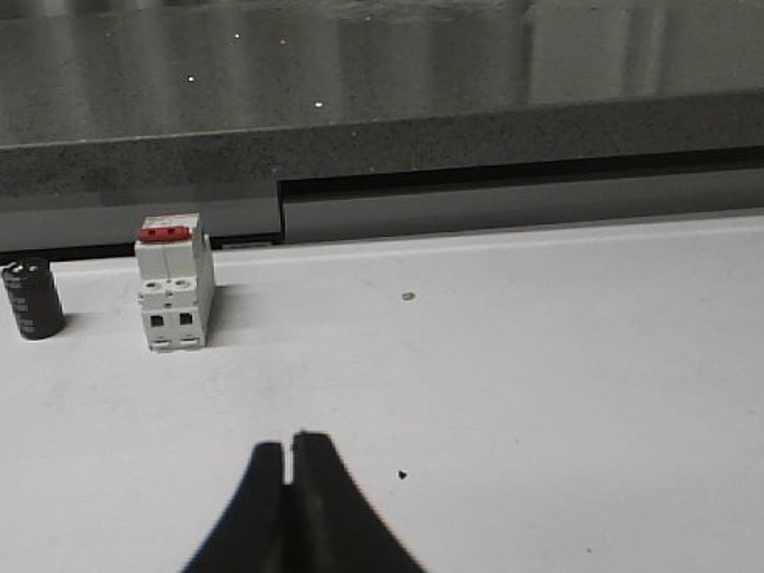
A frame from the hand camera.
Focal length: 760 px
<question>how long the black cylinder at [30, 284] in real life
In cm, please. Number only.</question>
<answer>5.1</answer>
